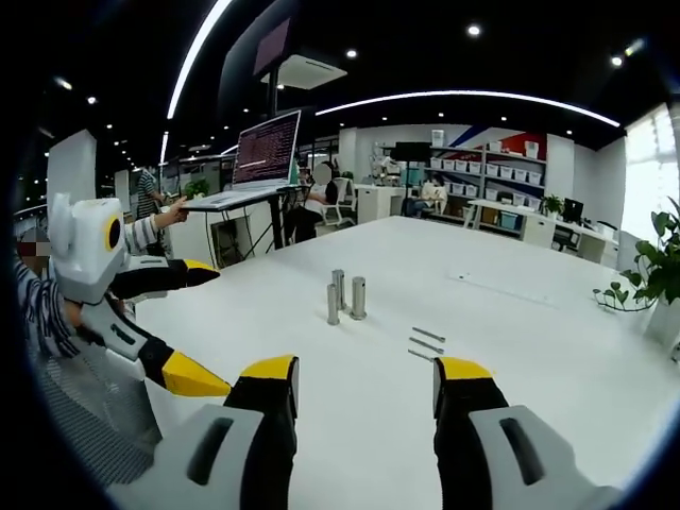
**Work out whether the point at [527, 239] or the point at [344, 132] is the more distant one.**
point at [344, 132]

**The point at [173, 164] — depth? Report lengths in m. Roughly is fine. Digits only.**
2.9

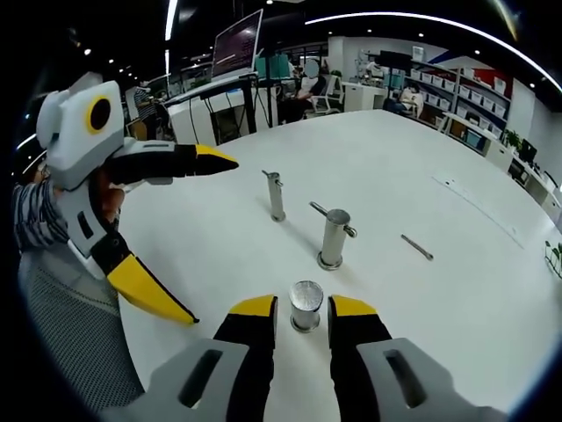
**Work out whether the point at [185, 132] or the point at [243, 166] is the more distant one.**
point at [185, 132]

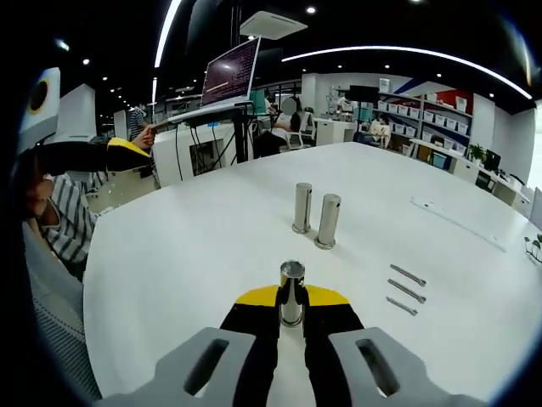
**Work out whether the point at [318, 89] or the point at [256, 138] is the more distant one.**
point at [318, 89]

